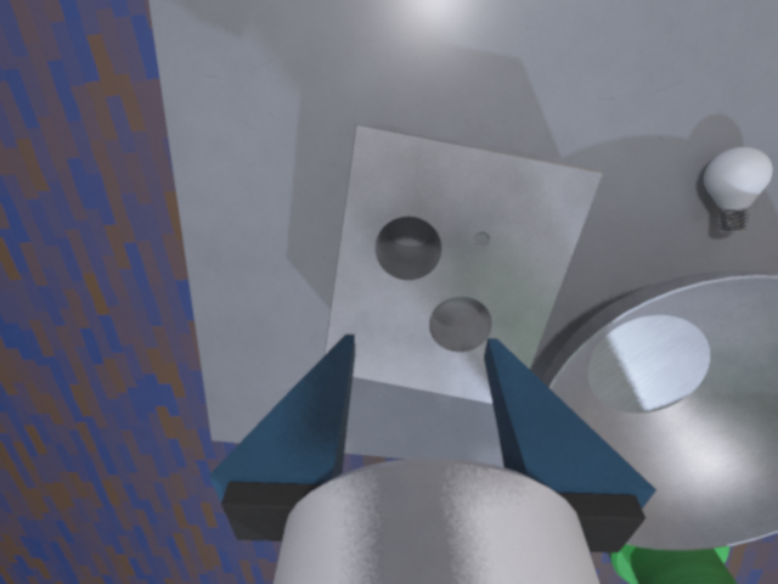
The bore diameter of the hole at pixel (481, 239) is 0.008 m.
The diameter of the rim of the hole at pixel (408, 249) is 0.034 m.
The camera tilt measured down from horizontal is 67°.
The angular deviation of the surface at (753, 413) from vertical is 46°.
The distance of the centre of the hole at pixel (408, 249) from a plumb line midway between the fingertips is 0.014 m.
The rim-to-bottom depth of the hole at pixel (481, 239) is 0.004 m.
